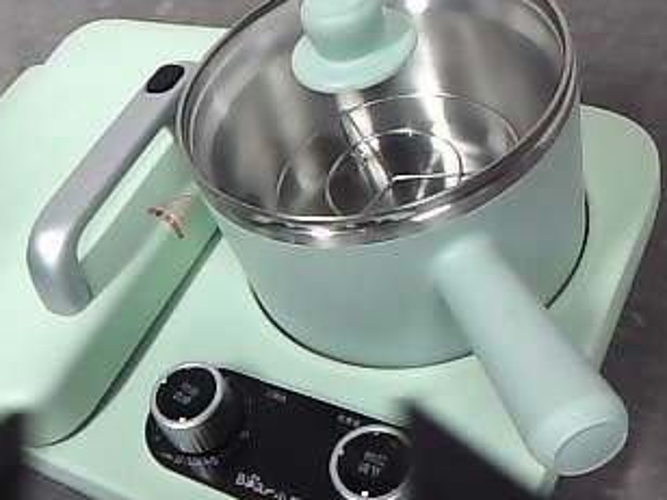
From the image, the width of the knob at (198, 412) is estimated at 3 cm.
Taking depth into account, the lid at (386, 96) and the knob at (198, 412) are 15 cm apart.
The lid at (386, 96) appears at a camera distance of 39 cm.
